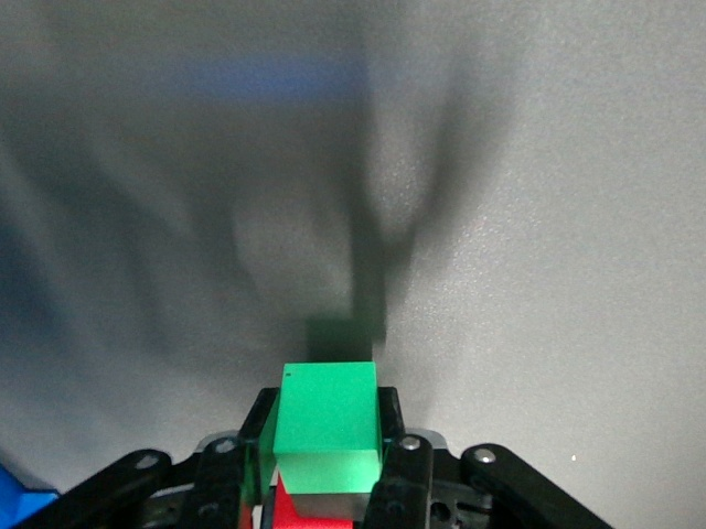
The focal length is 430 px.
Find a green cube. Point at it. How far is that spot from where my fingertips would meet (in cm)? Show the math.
Where the fingertips would meet: pixel (329, 430), depth: about 16.4 cm
Green cube: pixel (327, 438), depth: about 13.5 cm
Ahead = object depth - fingertip depth = 13.5 - 16.4 = -2.9 cm
Right of the fingertips: about 0.1 cm
Down from the fingertips: about -0.9 cm
Distance = sqrt(ahead^2 + right^2 + down^2) = sqrt((-2.9)^2 + 0.1^2 + (-0.9)^2) = 3.0 cm
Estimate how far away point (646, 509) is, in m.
0.238
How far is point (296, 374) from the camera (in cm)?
15.5
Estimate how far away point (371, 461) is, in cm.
13.4
